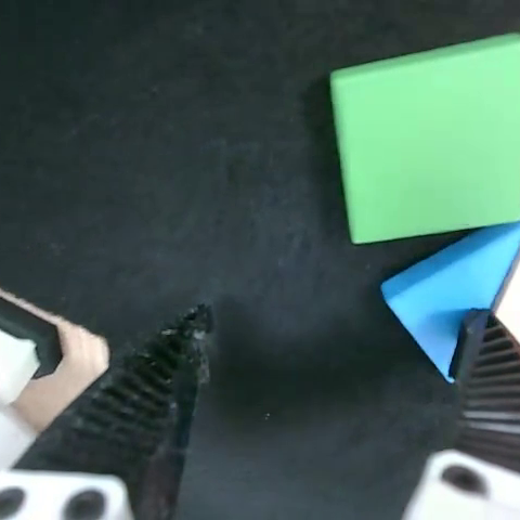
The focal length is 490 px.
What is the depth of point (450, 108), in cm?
9.2
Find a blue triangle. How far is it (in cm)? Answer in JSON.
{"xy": [451, 299], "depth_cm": 11.7}
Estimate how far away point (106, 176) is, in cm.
11.6
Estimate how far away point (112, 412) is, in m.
0.092
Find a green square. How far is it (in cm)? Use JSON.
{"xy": [436, 134], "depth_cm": 9.5}
